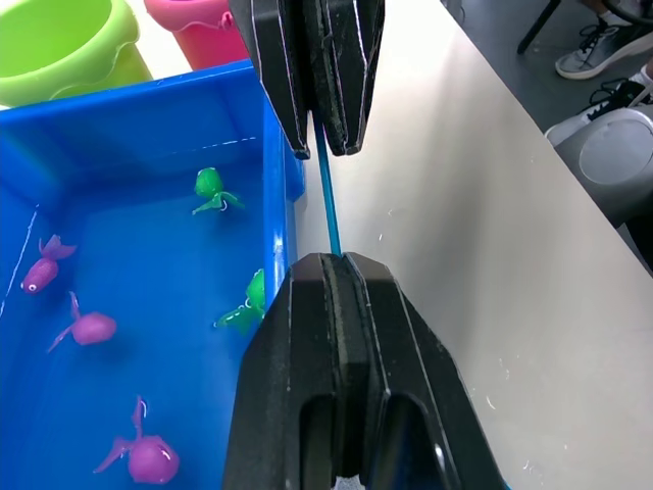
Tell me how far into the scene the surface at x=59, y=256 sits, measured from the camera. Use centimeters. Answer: About 27.9 cm from the camera.
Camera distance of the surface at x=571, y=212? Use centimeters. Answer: The depth is 26.3 cm.
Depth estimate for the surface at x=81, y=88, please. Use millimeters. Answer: 275 mm, roughly.
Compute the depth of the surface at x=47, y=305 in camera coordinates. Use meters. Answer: It's about 0.265 m away.
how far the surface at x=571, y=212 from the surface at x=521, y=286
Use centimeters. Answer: ~6.7 cm
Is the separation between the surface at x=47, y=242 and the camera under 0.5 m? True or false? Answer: True
